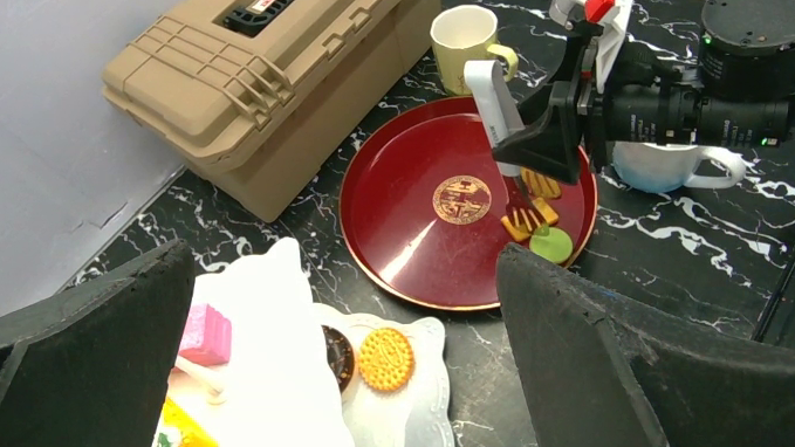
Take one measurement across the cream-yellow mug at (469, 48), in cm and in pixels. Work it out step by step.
Actual size ~ 7.8 cm
Edge pixels: (437, 60), (497, 38)
Size in the image = sqrt((497 - 437)**2 + (60 - 38)**2) = 64 px
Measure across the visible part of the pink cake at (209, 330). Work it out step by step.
Actual size ~ 3.3 cm
Edge pixels: (201, 364), (215, 310)
Size in the image = sqrt((215 - 201)**2 + (364 - 310)**2) = 56 px
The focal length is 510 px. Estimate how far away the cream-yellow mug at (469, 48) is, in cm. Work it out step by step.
Depth = focal length * actual size / size in the image = 510 * 7.8 / 64 = 62.2 cm
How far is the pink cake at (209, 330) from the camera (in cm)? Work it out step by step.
Depth = focal length * actual size / size in the image = 510 * 3.3 / 56 = 30.1 cm
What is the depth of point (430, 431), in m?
0.480
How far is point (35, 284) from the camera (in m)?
0.708
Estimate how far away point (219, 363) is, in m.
0.310
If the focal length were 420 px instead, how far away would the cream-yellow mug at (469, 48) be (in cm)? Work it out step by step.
Depth = focal length * actual size / size in the image = 420 * 7.8 / 64 = 51.2 cm
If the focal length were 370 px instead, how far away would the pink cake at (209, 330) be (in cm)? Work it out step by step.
Depth = focal length * actual size / size in the image = 370 * 3.3 / 56 = 21.8 cm
